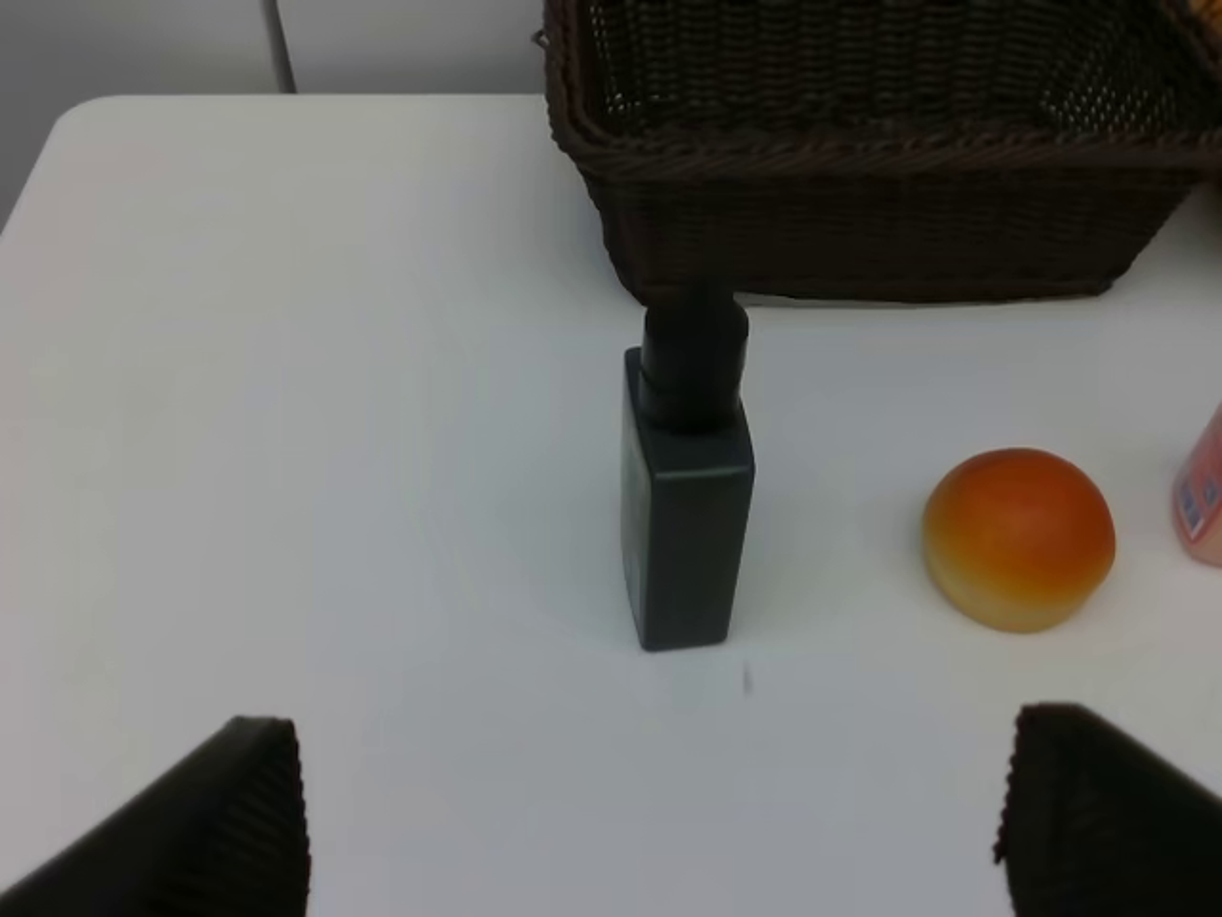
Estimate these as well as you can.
need width of the peach-like fruit
I need it in inches. ~2.6 in.
Work out how far the pump bottle is from the camera's viewpoint. I need it in inches. ~13.5 in.
Between the pump bottle at (688, 490) and the peach-like fruit at (1020, 535), what's the distance (inches)? ~5.5 in.
